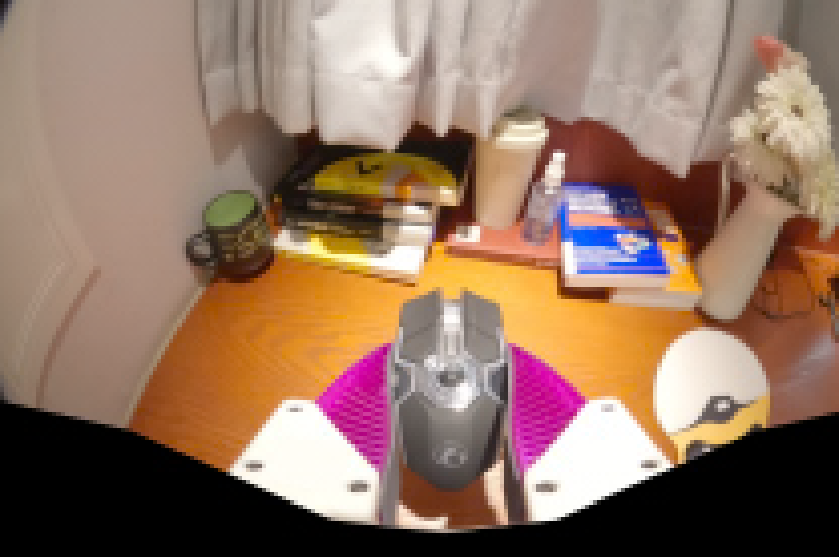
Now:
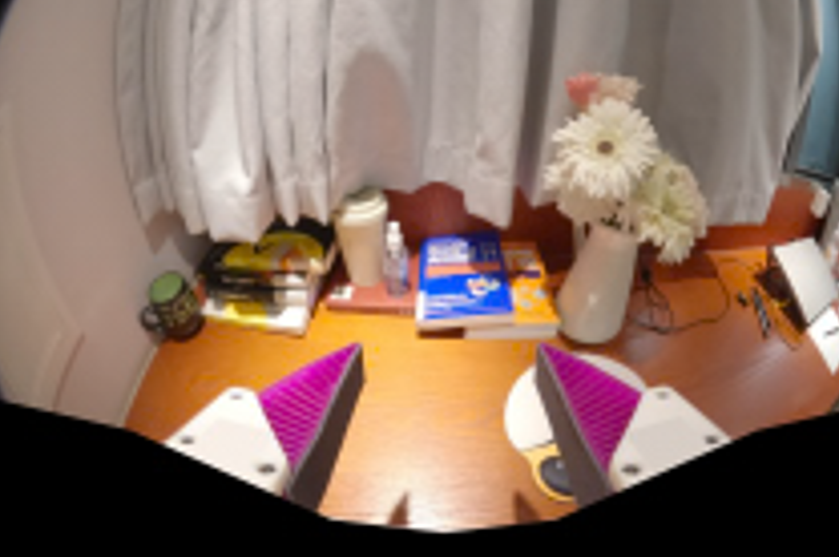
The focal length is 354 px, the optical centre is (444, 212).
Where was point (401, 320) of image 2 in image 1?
[538, 273]
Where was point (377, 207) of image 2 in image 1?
[539, 132]
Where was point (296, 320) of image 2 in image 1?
[409, 263]
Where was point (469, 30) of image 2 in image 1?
out of view
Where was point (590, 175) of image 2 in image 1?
[794, 134]
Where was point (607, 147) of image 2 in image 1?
[797, 111]
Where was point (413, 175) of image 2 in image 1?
[575, 105]
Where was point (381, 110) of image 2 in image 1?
[569, 18]
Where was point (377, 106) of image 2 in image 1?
[567, 12]
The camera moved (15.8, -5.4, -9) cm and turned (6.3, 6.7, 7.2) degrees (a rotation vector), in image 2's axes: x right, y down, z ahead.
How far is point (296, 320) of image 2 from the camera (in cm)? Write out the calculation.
In image 1: (409, 263)
Lens distortion: too large to triangulate
Depth by eye ≈ 51.7 cm
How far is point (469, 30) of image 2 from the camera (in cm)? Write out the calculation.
In image 1: out of view, so can't triangulate
Depth by eye ≈ 46.7 cm
